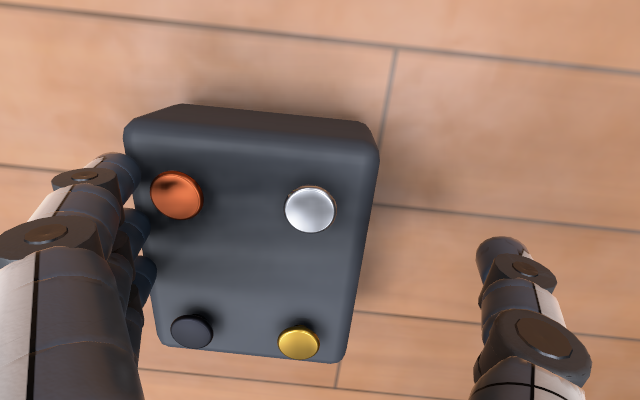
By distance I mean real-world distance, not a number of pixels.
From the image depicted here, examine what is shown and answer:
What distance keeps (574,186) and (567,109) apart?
4.3 centimetres

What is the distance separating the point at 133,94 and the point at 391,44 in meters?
0.128

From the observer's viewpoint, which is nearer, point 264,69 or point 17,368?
point 17,368

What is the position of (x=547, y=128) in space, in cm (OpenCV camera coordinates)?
(11.3, -3.6, 16.0)

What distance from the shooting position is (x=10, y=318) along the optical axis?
0.048 m

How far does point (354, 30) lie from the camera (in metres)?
0.144

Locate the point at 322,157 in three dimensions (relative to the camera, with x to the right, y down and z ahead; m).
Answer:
(0.001, -0.016, 0.118)

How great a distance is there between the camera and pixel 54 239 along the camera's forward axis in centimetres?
6.6

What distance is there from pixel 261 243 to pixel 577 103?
0.163m

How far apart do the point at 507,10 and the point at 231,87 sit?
5.07 inches

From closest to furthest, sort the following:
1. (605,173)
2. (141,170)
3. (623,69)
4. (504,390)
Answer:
(504,390) < (141,170) < (623,69) < (605,173)

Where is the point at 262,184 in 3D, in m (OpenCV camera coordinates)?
(-0.022, -0.006, 0.123)

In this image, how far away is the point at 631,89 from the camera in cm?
15.1

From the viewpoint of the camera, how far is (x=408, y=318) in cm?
21.6

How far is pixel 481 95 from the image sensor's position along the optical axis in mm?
154

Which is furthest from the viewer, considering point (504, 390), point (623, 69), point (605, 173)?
point (605, 173)

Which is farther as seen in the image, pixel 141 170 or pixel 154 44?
pixel 154 44

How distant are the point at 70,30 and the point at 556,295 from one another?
0.305 m

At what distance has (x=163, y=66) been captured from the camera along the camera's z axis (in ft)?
0.505

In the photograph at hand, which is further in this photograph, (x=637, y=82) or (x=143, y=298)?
(x=637, y=82)

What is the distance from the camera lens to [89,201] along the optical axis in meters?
0.083

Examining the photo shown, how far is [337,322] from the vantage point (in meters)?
0.151

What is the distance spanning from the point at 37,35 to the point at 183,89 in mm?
69
